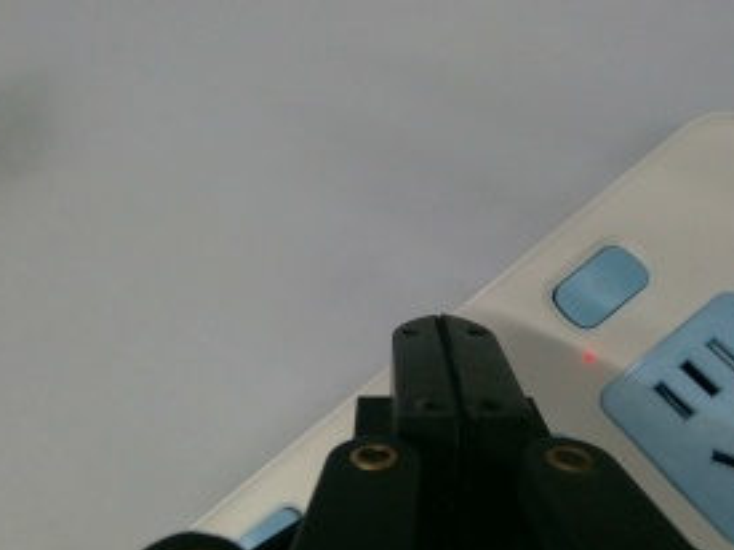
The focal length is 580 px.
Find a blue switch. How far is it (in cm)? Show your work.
Position in the image: (601, 284)
Edges: (564, 315), (635, 257)
Span in the image = sqrt((635 - 564)^2 + (315 - 257)^2) = 92 px
Real span: about 1.8 cm
Depth = focal length * real span / span in the image = 580 * 1.8 / 92 = 11.3 cm
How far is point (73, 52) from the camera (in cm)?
22.5
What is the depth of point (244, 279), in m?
0.17
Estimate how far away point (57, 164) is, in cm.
20.6
